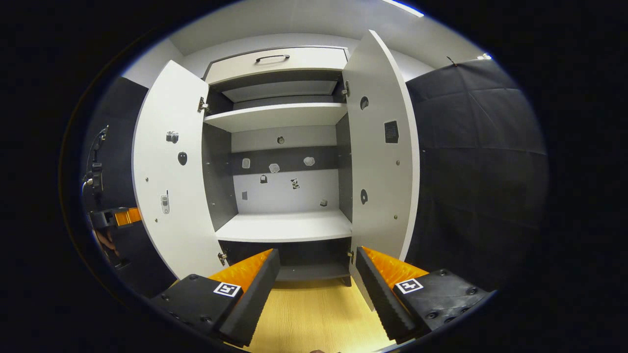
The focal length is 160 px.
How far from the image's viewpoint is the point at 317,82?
52.1cm

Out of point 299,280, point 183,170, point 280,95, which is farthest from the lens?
point 280,95

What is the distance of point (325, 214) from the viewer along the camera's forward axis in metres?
0.686

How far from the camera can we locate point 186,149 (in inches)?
12.68

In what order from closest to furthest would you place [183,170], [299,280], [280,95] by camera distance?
[183,170]
[299,280]
[280,95]

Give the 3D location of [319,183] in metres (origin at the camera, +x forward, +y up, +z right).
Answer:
(0.736, -0.015, 0.022)

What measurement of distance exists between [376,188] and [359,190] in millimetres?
92

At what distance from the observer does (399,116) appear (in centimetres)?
19.4

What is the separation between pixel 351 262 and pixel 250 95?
89.3cm

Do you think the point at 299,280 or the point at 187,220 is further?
the point at 299,280

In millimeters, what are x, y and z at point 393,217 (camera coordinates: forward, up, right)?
(237, -73, 134)

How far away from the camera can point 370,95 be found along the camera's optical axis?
0.267 meters

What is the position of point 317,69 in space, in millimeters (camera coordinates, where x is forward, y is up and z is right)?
(402, 423, 7)

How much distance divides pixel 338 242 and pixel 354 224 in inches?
11.87

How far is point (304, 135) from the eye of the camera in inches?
27.56

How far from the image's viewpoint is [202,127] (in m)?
0.407

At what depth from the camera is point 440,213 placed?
2.563 feet

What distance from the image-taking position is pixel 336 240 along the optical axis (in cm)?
71.3

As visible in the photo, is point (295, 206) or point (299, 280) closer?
point (299, 280)

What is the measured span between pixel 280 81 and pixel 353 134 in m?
0.373

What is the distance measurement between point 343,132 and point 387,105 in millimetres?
364

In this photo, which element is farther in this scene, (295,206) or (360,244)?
(295,206)

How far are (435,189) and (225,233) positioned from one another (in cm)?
121.0
